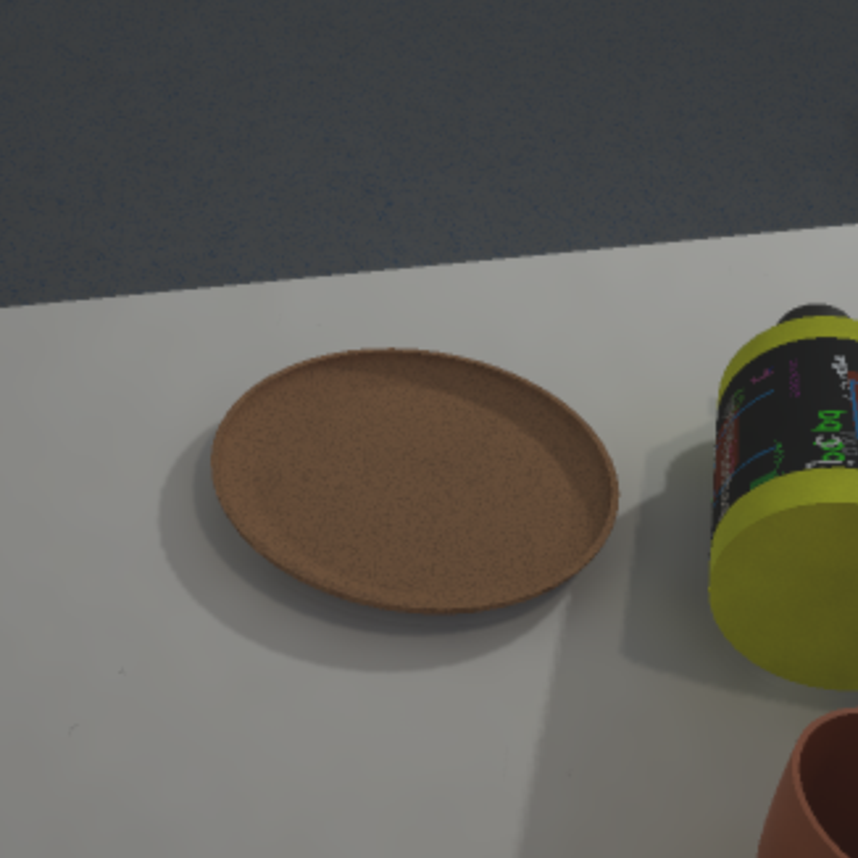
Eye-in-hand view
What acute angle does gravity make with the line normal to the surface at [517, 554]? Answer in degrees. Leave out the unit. 0
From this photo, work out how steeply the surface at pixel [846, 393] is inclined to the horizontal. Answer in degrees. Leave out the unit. 8
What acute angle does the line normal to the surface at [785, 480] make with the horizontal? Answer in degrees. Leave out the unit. 51
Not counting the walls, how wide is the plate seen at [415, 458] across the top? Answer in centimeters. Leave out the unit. 13
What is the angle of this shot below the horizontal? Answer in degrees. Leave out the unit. 37
